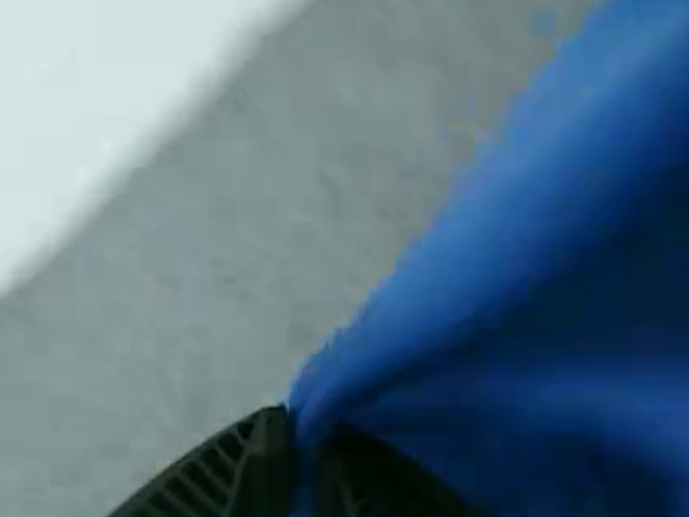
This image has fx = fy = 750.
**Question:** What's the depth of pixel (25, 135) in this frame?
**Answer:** Roughly 40.6 cm from the viewpoint.

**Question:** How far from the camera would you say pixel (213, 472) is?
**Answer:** Around 11.4 cm.

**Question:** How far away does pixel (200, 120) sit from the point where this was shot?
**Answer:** Close to 36.5 cm.

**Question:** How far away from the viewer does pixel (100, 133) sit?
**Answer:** 38.8 cm, roughly.

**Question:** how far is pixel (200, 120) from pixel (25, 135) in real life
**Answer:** Straight line: 10.9 cm.

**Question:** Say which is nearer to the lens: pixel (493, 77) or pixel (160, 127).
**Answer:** Should be pixel (493, 77).

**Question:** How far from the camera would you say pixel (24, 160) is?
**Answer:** I'd estimate 40.6 cm.

